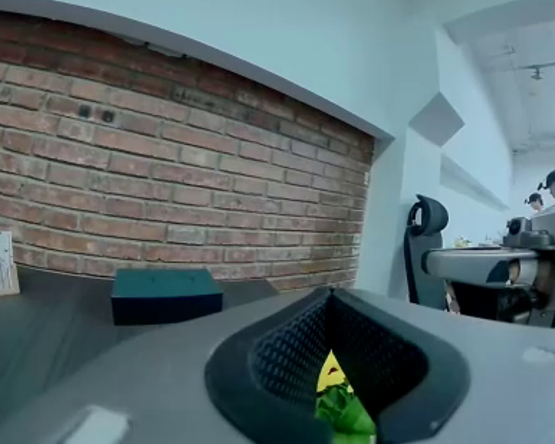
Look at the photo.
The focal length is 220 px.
**Question:** What is the distance between the camera and point (512, 98) (inches)? Just the number.
**Answer:** 64.5

**Question:** What depth would a depth sensor at the camera report for point (430, 153) (inches)? Just the number.
**Answer:** 35.2

**Question:** What's the 3D distance point (512, 98) to point (459, 273) (inches)? Just the number.
**Answer:** 155.2

**Question:** How far into the scene is point (311, 196), counting from the camera (inches)? Just the number.
**Answer:** 33.2

**Question:** Tell me whether point (459, 273) is closer to the camera than point (430, 203). Yes or no?
**Answer:** yes

**Question:** How far away does point (148, 178) sit from the point where this was shot (inches)? Just the number.
**Answer:** 23.1

**Question:** Depth reading at point (348, 279) (inches)? Just the number.
**Answer:** 41.2

